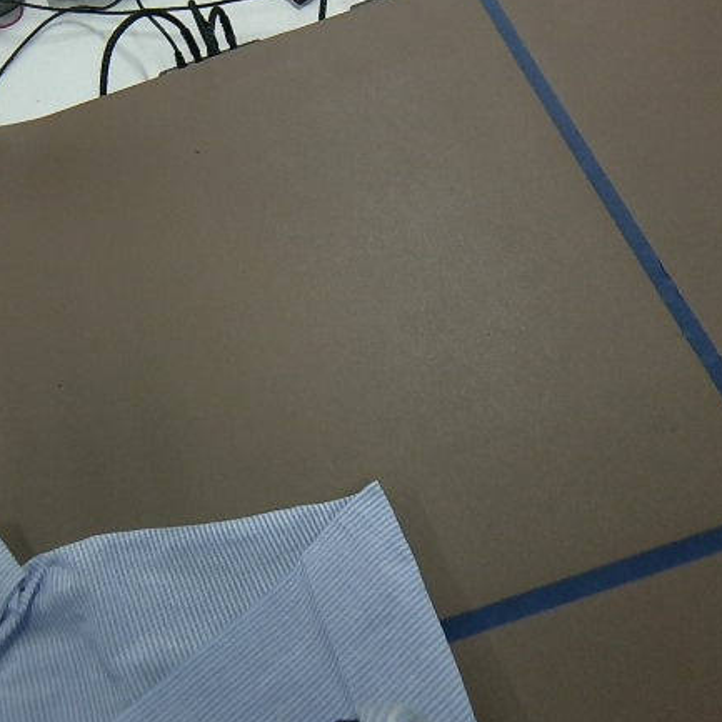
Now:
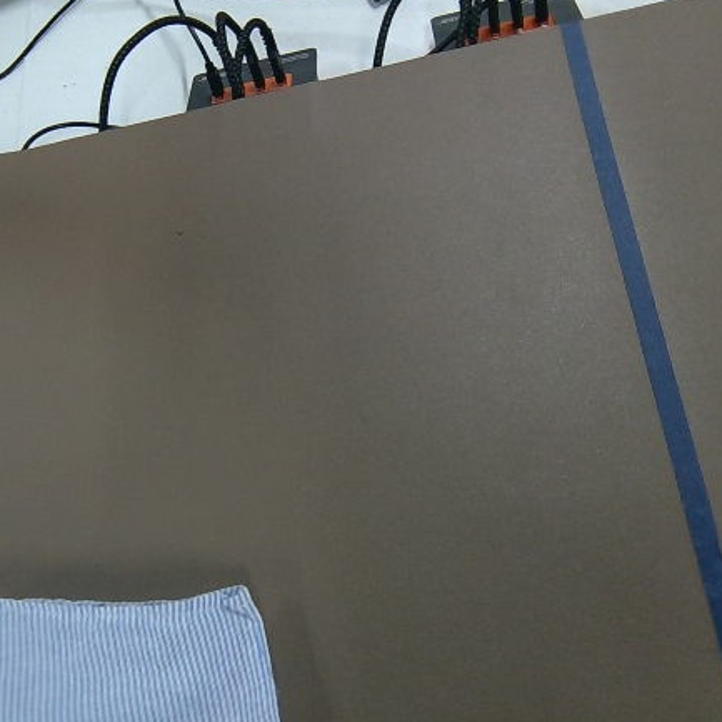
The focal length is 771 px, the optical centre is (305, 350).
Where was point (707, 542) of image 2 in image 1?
[653, 269]
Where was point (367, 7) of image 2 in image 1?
[293, 9]
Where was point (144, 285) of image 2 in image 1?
[175, 192]
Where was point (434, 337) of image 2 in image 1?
[422, 183]
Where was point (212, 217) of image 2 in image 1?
[222, 136]
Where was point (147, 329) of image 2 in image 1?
[186, 221]
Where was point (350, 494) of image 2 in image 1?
[384, 297]
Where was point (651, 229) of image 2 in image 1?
[562, 87]
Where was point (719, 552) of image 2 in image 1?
[662, 273]
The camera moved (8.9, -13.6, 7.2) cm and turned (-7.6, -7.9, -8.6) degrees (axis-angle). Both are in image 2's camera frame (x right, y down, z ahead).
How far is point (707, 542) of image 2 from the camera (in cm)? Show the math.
Same point in image 1: (653, 269)
Lens distortion: small
Corrected for the turn = (653, 269) rotated by (7.6, 7.9, 8.6) degrees = (816, 220)
Disparity in y = 220 − 542 = -322 px
Pixels from centre = 220 − 350 = -130 px
Depth = (focal length × move down − pixels from centre × move ahead) / disparity = (771 × (-13.6) − (-130) × 7.2) / (-322) = (-10485.6 − (-936)) / (-322) = -9549.6 / (-322) = 29.7 cm
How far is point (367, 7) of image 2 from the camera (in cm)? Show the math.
Same point in image 1: (293, 9)
Lens distortion: small
Corrected for the turn = (293, 9) rotated by (7.6, 7.9, 8.6) degrees = (466, -116)
Disparity in y = -116 − 7 = -123 px
Pixels from centre = -116 − 350 = -466 px
Depth = (focal length × move down − pixels from centre × move ahead) / disparity = (771 × (-13.6) − (-466) × 7.2) / (-123) = (-10485.6 − (-3355.2)) / (-123) = -7130.4 / (-123) = 58.0 cm
